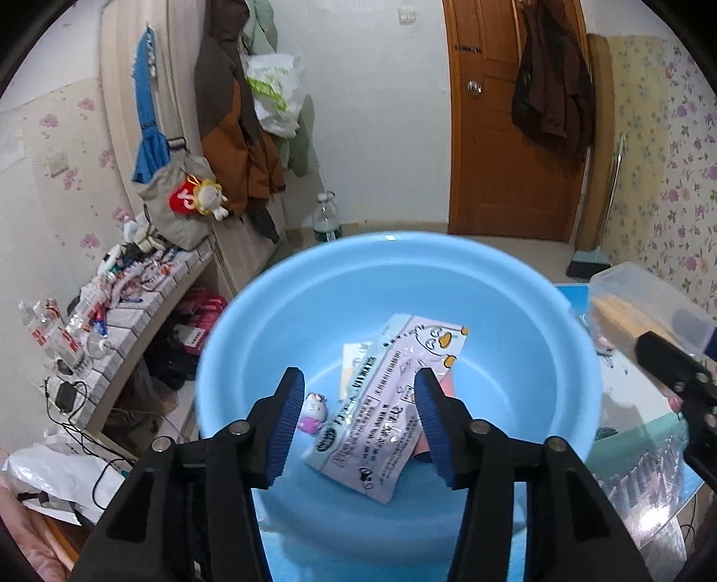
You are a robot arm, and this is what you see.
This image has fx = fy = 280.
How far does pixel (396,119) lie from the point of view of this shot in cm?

I'd say 121 centimeters.

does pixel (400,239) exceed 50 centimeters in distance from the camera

no

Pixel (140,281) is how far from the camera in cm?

I'd say 68 centimeters.

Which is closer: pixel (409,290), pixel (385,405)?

Should be pixel (385,405).

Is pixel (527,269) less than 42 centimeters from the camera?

yes

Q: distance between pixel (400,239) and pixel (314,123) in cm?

Close to 137 centimeters.

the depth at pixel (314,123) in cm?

Somewhere near 125 centimeters.

